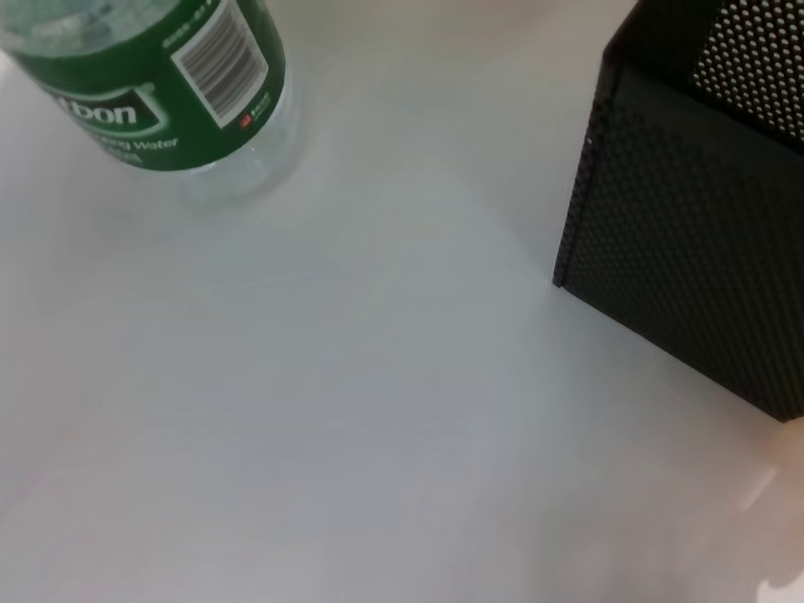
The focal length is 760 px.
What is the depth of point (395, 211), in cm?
23.0
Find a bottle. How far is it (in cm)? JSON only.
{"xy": [177, 84], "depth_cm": 17.5}
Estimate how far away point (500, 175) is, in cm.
23.0
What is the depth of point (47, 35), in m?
0.15
